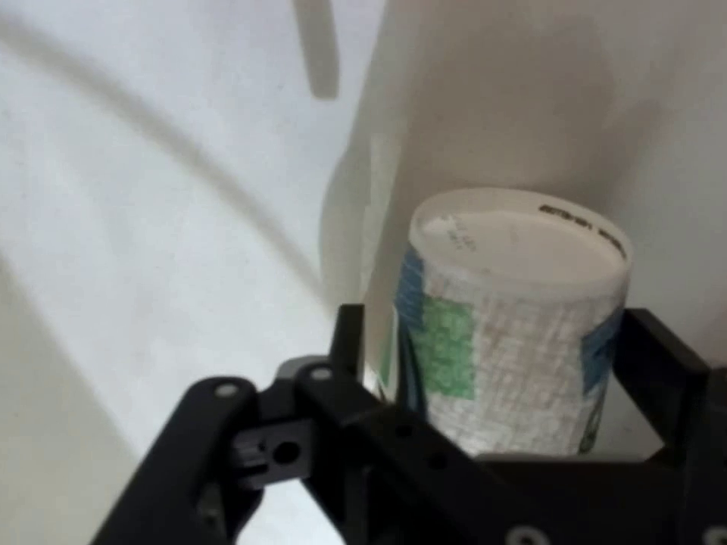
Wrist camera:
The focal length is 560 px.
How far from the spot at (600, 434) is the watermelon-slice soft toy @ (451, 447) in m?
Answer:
No watermelon-slice soft toy in view.
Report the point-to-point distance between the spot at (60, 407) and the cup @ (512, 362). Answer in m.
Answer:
0.210
